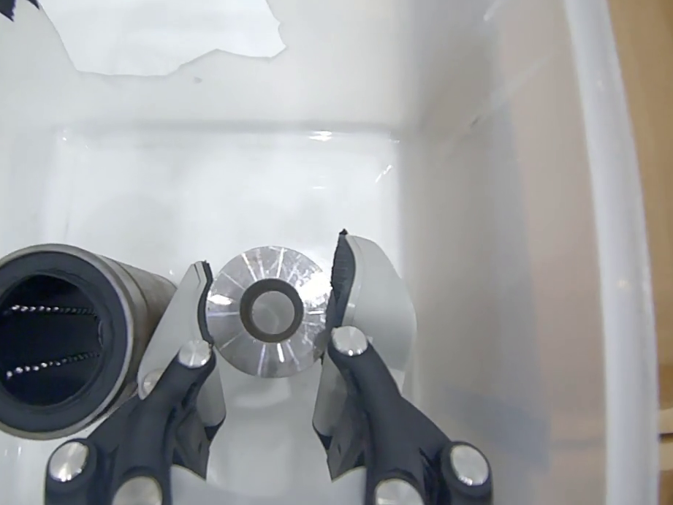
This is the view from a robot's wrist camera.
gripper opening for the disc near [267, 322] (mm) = 38
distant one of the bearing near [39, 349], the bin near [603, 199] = bearing
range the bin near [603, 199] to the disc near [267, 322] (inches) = 4
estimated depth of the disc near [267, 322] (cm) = 11
